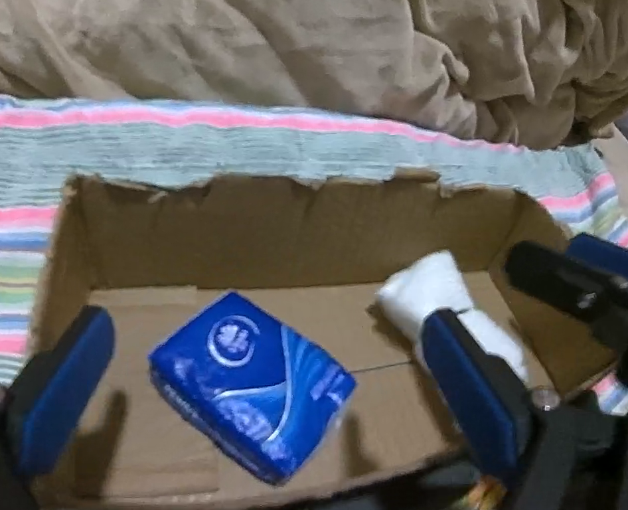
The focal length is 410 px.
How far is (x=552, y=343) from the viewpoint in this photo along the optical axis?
213 millimetres

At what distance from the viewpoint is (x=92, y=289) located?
17.6 centimetres

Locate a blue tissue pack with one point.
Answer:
[251,384]

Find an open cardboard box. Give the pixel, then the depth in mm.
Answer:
(134, 226), 164 mm

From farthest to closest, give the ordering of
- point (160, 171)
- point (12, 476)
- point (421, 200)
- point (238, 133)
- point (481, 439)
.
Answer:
point (238, 133) > point (160, 171) > point (421, 200) > point (481, 439) > point (12, 476)

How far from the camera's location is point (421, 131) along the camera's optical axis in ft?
1.15

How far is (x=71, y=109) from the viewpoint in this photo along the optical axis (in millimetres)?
238

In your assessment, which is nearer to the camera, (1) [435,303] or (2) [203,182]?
(2) [203,182]

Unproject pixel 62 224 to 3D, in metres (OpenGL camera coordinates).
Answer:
(-0.092, 0.009, -0.129)

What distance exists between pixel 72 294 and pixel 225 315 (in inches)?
2.57

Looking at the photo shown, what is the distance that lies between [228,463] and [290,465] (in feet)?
0.09

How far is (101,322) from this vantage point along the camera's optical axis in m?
0.10

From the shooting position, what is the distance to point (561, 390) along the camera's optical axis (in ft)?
0.67

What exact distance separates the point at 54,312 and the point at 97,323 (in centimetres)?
3.1

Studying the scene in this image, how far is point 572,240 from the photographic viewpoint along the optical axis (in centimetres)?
18.7

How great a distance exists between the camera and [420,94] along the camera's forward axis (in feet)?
1.09

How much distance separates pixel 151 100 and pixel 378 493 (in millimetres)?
285

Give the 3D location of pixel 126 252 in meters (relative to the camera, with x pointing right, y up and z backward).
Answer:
(-0.085, 0.000, -0.171)

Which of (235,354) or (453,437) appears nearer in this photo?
(235,354)
